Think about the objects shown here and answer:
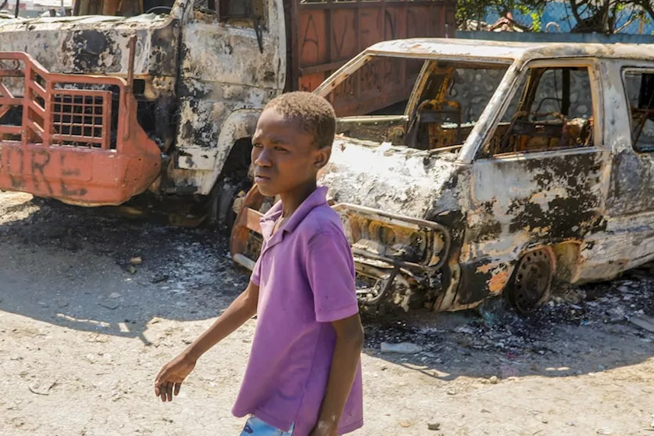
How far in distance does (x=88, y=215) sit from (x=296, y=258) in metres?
5.27

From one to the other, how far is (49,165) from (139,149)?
1.93ft

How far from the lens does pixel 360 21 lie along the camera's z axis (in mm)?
8033

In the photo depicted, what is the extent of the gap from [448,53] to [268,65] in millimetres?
2008

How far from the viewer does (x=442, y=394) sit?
4.02 metres

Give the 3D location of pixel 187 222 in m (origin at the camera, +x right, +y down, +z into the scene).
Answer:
(-1.08, 0.04, 6.49)

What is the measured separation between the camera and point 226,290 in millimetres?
5371

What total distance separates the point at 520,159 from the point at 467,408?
4.83 feet

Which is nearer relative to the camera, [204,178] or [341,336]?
[341,336]

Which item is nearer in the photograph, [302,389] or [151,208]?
[302,389]

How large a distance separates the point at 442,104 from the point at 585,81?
2.37m

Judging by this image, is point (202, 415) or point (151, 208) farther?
point (151, 208)

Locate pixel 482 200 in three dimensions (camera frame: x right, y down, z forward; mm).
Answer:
(822, -96, 4459)

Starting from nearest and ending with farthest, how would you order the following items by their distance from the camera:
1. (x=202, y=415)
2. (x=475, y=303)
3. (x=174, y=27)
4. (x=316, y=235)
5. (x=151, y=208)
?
(x=316, y=235), (x=202, y=415), (x=475, y=303), (x=174, y=27), (x=151, y=208)

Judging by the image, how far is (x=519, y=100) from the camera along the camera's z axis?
644cm

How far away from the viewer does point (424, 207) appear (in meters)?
4.35

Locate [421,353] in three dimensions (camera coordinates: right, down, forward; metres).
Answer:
(0.50, 0.72, 4.49)

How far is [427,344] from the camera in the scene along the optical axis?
181 inches

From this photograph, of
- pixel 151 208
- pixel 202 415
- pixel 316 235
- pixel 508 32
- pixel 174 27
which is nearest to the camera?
pixel 316 235

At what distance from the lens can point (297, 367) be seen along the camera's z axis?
6.63 ft

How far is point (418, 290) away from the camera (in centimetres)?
445

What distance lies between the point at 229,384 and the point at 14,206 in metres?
3.98

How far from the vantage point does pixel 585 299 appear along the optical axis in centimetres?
547
